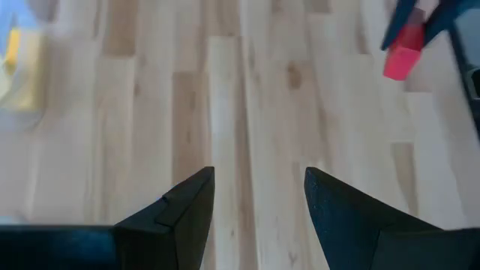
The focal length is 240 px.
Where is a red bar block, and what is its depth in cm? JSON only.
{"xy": [407, 46], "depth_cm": 16.5}
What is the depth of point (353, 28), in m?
0.35
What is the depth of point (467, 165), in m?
0.32
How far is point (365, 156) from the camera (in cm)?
30.2
